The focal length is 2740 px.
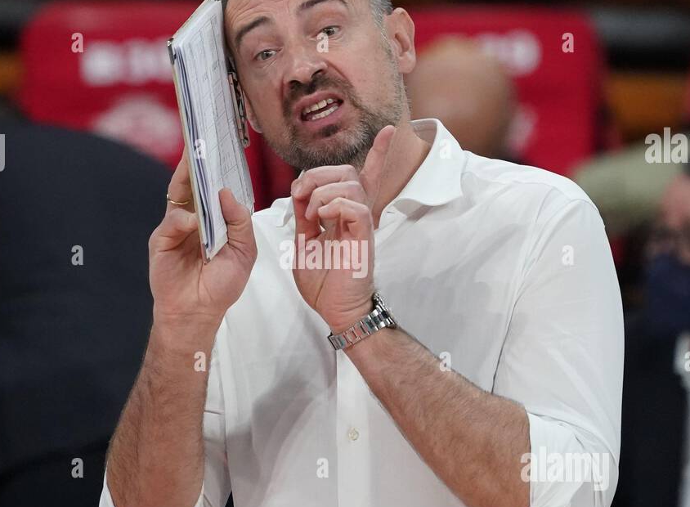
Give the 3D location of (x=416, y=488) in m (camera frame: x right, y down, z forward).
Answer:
(0.07, 0.22, 2.54)

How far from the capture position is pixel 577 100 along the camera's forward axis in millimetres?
5650

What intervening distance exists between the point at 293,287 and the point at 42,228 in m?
0.69

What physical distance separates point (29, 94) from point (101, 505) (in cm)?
294

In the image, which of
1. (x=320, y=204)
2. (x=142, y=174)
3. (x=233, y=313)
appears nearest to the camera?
(x=320, y=204)

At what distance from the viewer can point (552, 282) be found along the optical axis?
97.6 inches

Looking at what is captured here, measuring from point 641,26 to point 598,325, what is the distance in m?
3.61

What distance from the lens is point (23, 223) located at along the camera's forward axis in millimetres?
3322

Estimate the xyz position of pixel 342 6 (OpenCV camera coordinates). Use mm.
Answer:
(-3, -239, 2654)

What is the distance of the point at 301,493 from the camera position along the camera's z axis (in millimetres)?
2571

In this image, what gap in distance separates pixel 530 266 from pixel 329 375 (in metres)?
0.23

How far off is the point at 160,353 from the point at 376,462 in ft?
0.81

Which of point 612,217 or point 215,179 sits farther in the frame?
point 612,217

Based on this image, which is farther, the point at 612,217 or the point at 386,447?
the point at 612,217

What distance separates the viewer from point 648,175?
455 cm

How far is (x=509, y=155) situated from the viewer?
451 centimetres

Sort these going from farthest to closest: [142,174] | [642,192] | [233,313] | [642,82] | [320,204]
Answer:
[642,82]
[642,192]
[142,174]
[233,313]
[320,204]

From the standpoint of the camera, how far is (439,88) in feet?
15.7

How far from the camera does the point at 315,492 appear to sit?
8.41 feet

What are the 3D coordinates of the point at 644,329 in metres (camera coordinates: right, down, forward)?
(0.45, 0.11, 4.13)

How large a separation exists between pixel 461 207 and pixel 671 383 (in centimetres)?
141

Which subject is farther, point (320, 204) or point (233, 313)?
point (233, 313)

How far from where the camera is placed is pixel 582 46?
564cm
